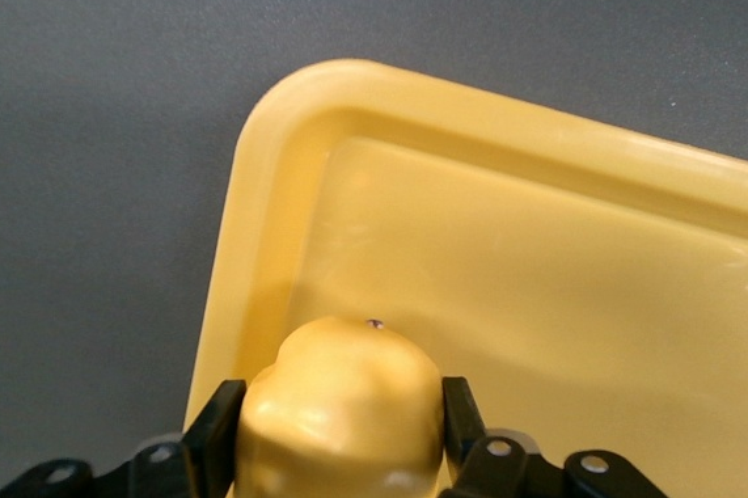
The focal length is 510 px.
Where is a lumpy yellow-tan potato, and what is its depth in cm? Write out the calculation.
Pixel: (337, 430)
Edge pixels: (240, 416), (440, 472)
Apparent size = √((440 − 240)² + (472 − 416)²) = 208 px
Real size ≈ 5.5 cm
Depth = focal length × real size / apparent size = 510 × 5.5 / 208 = 13.5 cm
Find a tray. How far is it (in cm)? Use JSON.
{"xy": [544, 292], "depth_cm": 18.7}
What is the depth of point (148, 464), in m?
0.109
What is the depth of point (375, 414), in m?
0.129
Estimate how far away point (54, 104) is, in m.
0.191
